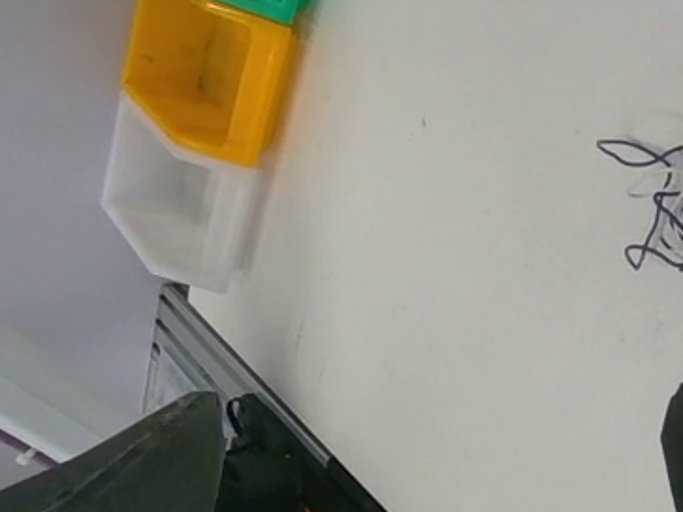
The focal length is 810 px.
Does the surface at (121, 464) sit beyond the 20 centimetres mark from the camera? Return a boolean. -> false
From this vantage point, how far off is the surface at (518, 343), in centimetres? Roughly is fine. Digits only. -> 48
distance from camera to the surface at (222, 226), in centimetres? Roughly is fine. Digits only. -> 73
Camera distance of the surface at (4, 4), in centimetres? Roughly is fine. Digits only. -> 74
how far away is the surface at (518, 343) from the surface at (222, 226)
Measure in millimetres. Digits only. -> 328
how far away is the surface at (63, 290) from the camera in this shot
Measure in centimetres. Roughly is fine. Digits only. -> 87
